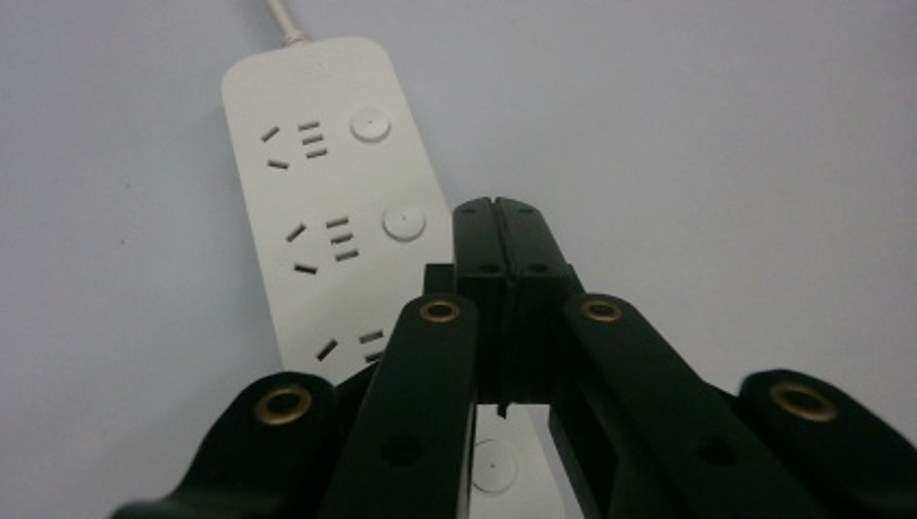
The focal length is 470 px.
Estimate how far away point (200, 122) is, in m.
0.212
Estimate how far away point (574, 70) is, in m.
0.243
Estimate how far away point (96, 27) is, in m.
0.229
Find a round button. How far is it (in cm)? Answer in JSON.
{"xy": [403, 219], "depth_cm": 16.9}
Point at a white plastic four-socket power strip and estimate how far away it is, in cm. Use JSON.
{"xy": [349, 210], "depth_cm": 17.0}
